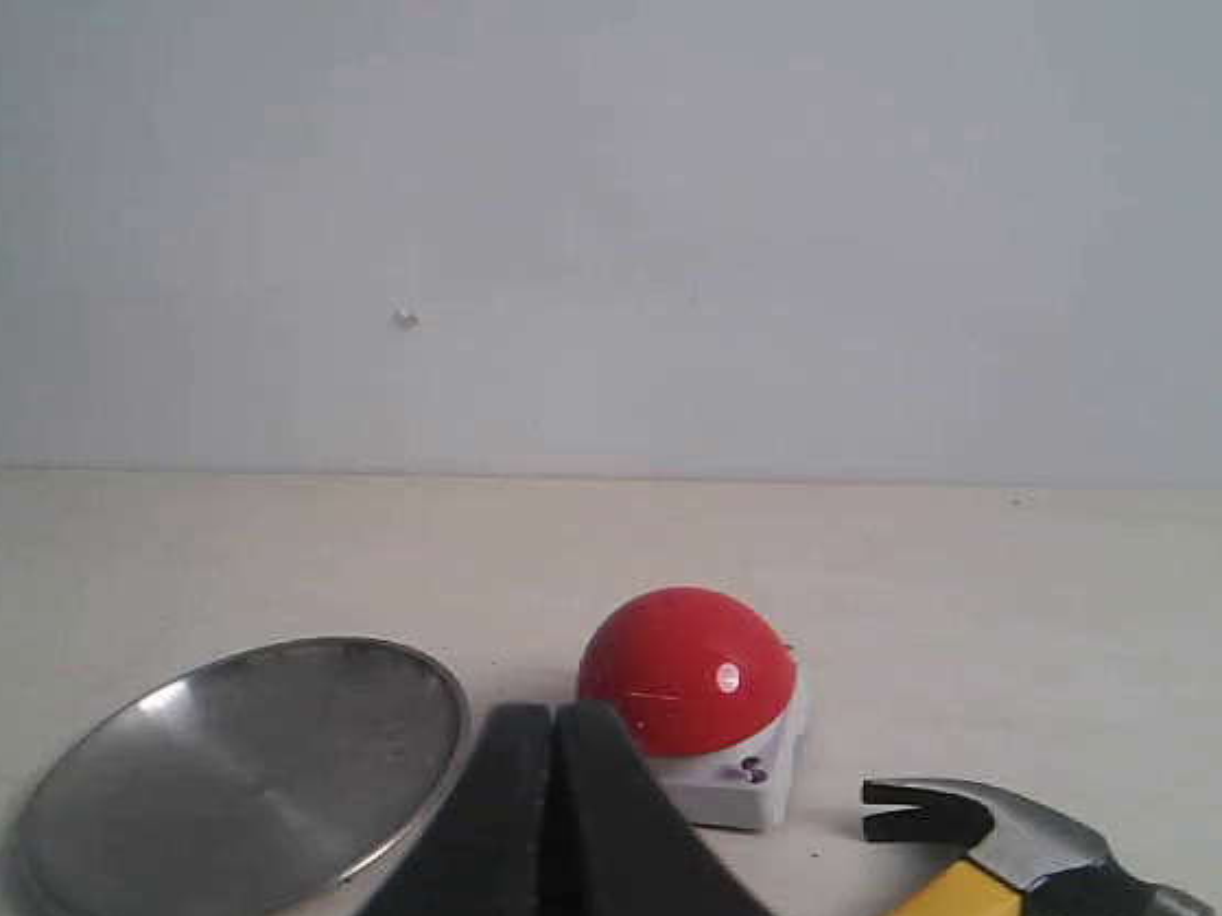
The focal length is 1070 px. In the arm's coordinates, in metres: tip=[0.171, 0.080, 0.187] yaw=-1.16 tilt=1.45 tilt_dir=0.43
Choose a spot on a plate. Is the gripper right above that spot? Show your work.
Plate: at (241, 783)
Spot straight below the gripper: below the picture
Offset right in the picture ≈ -0.172 m
Offset up in the picture ≈ 0.277 m
Picture right, in the arm's axes = (cos(yaw), sin(yaw)) = (cos(-1.16), sin(-1.16)) = (0.399, -0.917)
Picture up, in the arm's axes = (-sin(yaw), cos(yaw)) = (0.917, 0.399)
Move = offset right × picture right + offset up × picture up = -0.172 × (0.399, -0.917) + 0.277 × (0.917, 0.399) = (0.185, 0.268) m
Goal = tip + move = (0.171, 0.080) + (0.185, 0.268) = (0.356, 0.348) m
Length of the move = √(0.185² + 0.268²) = 0.326 m
Lined up (within 0.02 m)? 0.326 ≥ 0.02, so no
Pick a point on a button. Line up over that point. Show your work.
Button: at (687, 676)
Spot straight below the gripper: below the picture
Offset right in the picture ≈ 0.029 m
Offset up in the picture ≈ 0.236 m
Picture right, in the arm's axes = (cos(yaw), sin(yaw)) = (cos(-1.16), sin(-1.16)) = (0.399, -0.917)
Picture up, in the arm's axes = (-sin(yaw), cos(yaw)) = (0.917, 0.399)
Move = offset right × picture right + offset up × picture up = 0.029 × (0.399, -0.917) + 0.236 × (0.917, 0.399) = (0.228, 0.068) m
Goal = tip + move = (0.171, 0.080) + (0.228, 0.068) = (0.399, 0.148) m
Length of the move = √(0.228² + 0.068²) = 0.238 m
Already lined up (within 0.02 m)? 0.238 ≥ 0.02, so no
